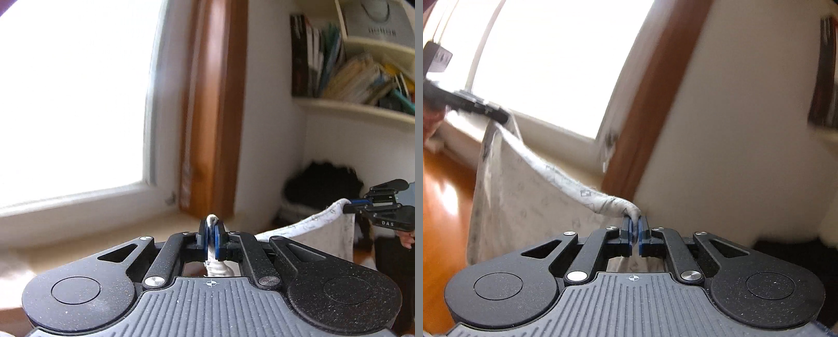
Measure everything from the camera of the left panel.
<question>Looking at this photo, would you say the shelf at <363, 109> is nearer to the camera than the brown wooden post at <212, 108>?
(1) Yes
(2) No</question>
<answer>2</answer>
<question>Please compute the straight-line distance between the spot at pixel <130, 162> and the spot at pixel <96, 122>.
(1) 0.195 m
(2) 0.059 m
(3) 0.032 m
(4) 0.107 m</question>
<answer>4</answer>
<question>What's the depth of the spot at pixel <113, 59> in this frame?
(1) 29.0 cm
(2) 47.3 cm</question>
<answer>1</answer>
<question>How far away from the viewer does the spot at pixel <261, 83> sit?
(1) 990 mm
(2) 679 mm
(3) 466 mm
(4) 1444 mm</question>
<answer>3</answer>
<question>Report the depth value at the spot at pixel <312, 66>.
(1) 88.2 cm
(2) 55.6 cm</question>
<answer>2</answer>
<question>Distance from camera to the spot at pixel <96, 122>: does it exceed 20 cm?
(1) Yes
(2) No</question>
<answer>1</answer>
